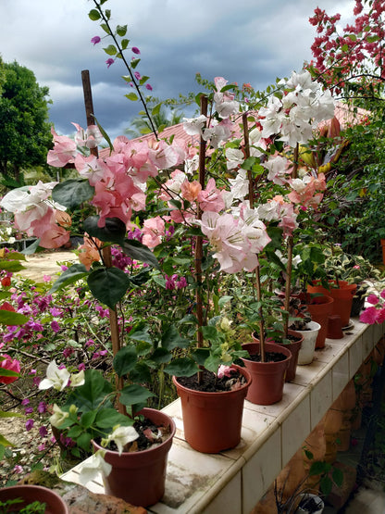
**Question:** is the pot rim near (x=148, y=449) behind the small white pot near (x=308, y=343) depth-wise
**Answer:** no

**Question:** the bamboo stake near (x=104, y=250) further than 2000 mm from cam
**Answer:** no

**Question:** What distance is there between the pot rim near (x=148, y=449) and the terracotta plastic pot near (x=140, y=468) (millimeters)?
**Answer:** 43 mm

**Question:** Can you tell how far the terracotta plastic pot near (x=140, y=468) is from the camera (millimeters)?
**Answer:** 1146 mm

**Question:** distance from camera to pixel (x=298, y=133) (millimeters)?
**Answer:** 1484 mm

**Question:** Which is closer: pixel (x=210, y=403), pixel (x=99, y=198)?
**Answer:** pixel (x=99, y=198)

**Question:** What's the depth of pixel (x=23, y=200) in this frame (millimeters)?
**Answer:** 972 mm

